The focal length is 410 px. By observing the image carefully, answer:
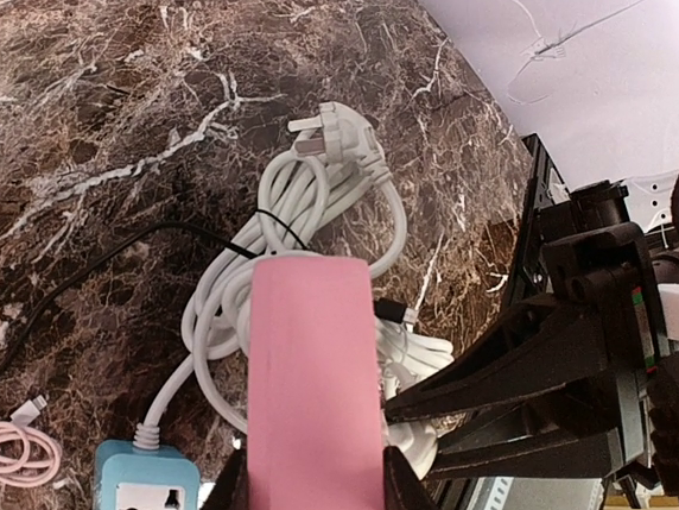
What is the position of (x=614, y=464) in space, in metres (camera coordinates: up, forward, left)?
(-0.071, 0.105, -0.095)

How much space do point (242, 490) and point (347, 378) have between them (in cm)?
3.3

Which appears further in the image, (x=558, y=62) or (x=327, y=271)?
(x=558, y=62)

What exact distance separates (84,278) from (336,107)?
6.44 inches

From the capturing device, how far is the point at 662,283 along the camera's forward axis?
125mm

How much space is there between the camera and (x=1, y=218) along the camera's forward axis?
0.160 metres

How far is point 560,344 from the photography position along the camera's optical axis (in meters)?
0.113

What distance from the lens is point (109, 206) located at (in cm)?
20.1

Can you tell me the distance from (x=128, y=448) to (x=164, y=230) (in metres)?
0.122

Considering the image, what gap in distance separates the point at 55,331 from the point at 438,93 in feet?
1.480

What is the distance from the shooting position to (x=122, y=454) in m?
0.151

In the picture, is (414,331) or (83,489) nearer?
(83,489)

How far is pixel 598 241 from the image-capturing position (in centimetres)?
12.2

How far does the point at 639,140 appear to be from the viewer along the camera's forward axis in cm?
56.5

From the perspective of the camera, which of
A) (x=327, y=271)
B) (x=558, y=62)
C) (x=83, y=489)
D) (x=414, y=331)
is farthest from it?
(x=558, y=62)

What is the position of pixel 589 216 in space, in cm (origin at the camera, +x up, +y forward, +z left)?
(4.6, 44.0, -31.1)

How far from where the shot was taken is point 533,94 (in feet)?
1.981

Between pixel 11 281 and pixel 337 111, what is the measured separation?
0.195 m

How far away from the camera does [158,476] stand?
0.158 metres

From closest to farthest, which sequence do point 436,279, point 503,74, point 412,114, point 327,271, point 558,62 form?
point 327,271 → point 436,279 → point 412,114 → point 558,62 → point 503,74

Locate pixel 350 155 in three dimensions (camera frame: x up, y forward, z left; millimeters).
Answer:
(54, 216, -6)

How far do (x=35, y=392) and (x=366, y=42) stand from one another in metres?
0.415

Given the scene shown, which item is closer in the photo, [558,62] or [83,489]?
[83,489]
